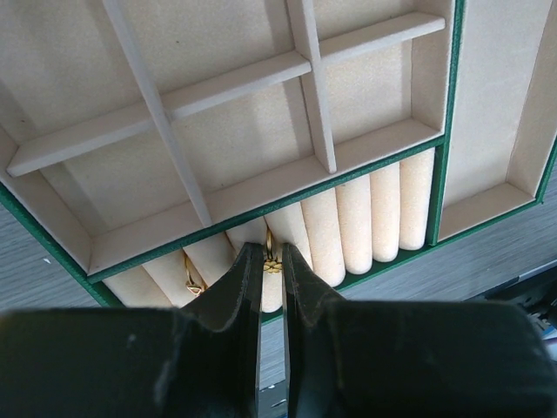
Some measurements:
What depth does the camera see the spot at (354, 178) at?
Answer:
approx. 131 mm
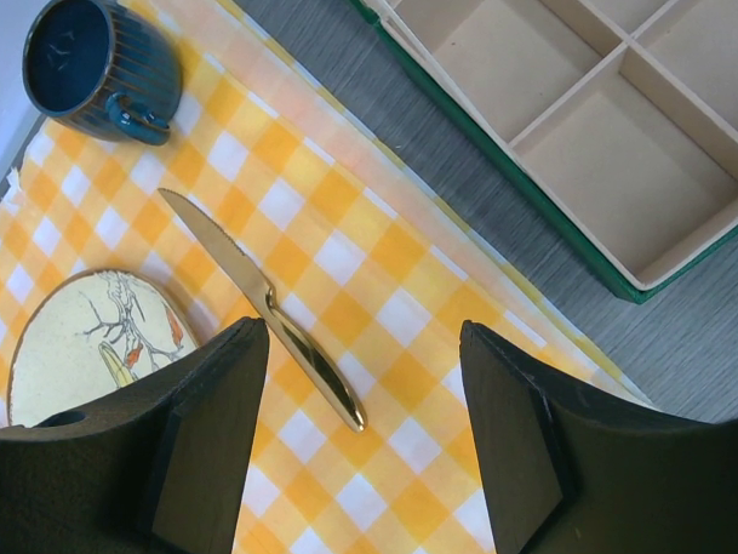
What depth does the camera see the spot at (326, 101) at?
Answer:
approx. 288 mm
